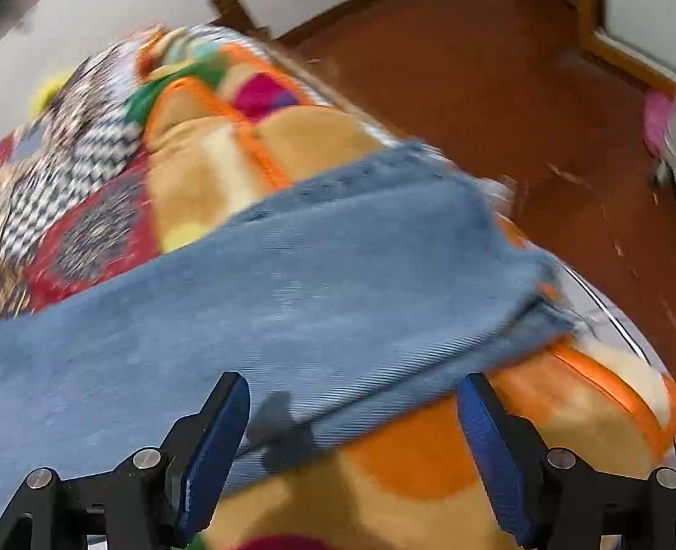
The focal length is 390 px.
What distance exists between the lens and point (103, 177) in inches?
14.33

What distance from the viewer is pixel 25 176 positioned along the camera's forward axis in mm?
395

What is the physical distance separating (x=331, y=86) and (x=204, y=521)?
1.845 ft

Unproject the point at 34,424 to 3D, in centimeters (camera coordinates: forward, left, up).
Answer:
(17.0, 18.2, -8.7)

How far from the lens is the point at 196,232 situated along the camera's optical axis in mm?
233

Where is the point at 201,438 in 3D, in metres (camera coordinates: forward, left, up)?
(0.081, 0.031, -0.037)

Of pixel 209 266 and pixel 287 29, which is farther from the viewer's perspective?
pixel 287 29

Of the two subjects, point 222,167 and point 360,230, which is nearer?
point 360,230

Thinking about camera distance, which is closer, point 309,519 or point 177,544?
point 177,544

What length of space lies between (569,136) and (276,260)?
866 mm

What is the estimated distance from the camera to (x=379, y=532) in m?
0.10

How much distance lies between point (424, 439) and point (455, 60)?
1222 millimetres

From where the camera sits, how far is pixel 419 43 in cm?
116.3

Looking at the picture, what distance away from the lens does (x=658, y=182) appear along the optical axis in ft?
1.96

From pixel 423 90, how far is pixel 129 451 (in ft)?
3.66

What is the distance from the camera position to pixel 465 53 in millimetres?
1051

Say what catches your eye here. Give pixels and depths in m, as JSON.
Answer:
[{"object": "orange blanket", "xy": [427, 487], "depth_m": 0.108}, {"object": "pants", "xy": [236, 309], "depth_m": 0.174}]

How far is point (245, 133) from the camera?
0.832 ft
